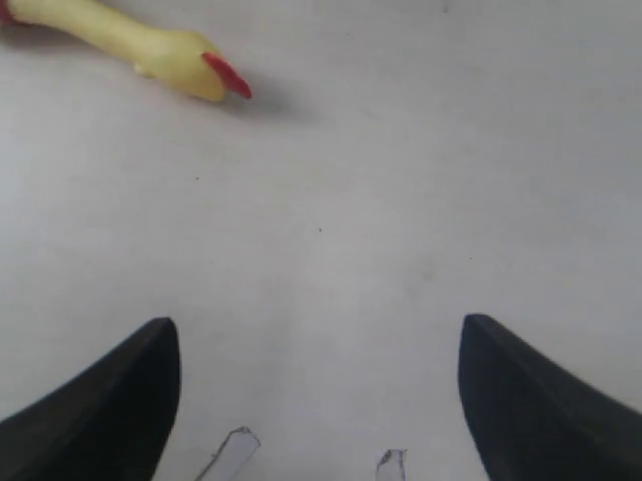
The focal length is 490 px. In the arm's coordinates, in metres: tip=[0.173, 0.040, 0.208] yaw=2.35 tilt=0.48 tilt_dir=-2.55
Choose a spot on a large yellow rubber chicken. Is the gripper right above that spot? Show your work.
Large yellow rubber chicken: pixel (179, 57)
Going straight down, the gripper lands at: (280, 302)
Offset right in the picture ≈ -0.067 m
Offset up in the picture ≈ 0.147 m
Picture right, in the arm's axes = (cos(yaw), sin(yaw)) = (cos(2.35), sin(2.35)) = (-0.703, 0.711)
Picture up, in the arm's axes = (-sin(yaw), cos(yaw)) = (-0.711, -0.703)
Move = offset right × picture right + offset up × picture up = -0.067 × (-0.703, 0.711) + 0.147 × (-0.711, -0.703) = (-0.057, -0.151) m
New position = tip + move = (0.173, 0.040) + (-0.057, -0.151) = (0.116, -0.111) m
Length of the move = √((-0.057)² + (-0.151)²) = 0.161 m
Lined up (within 0.02 m)? 0.161 ≥ 0.02, so no
